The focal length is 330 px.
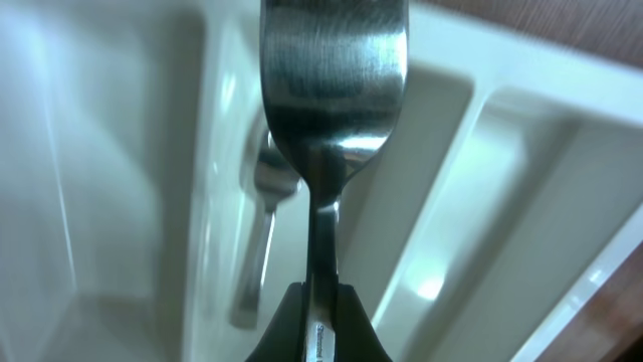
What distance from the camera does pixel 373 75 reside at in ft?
0.23

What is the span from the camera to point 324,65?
7.1cm

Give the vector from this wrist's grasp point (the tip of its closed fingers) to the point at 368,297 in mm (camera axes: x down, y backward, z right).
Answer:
(34, -97, 29)

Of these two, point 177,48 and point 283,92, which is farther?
point 177,48

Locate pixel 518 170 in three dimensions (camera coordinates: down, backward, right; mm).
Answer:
(-6, -197, 122)

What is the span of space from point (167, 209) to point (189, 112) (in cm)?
6.5

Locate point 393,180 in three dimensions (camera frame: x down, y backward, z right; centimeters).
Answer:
(0.0, -17.9, 4.1)

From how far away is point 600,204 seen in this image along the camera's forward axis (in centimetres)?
16.7

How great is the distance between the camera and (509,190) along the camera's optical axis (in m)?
0.20

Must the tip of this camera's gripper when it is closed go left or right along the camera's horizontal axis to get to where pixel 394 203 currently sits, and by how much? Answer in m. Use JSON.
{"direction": "right", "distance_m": 0.041}

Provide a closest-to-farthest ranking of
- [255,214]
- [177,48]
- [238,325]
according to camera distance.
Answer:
1. [177,48]
2. [255,214]
3. [238,325]

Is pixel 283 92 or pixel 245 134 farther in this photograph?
pixel 245 134

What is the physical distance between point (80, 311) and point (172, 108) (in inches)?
6.75

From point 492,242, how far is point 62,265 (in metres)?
0.29

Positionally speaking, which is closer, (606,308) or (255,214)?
(255,214)

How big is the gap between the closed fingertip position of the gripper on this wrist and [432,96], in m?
0.11

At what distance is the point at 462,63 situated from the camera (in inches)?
4.84

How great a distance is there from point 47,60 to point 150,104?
51 millimetres

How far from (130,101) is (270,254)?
0.401 ft

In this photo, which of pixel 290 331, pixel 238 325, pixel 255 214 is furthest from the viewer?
pixel 238 325

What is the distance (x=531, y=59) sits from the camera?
0.12 meters

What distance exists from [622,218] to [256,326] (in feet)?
0.78

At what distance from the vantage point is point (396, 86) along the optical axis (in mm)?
73

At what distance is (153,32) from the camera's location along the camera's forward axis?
15.5cm

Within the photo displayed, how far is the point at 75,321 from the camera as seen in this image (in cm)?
22.8

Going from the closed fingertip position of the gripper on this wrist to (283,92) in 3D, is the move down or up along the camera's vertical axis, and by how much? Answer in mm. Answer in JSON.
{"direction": "up", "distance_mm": 54}

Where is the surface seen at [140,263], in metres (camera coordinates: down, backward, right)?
(0.057, -0.219, -0.121)
